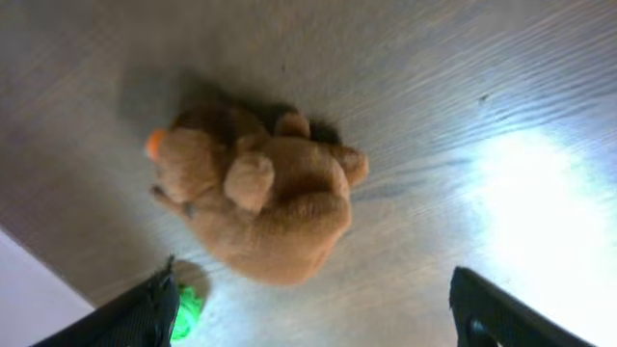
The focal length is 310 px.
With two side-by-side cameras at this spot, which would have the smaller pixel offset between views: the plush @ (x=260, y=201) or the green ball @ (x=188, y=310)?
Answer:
the green ball
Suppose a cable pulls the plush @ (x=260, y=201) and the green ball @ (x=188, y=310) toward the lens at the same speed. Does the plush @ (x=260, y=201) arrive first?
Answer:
yes
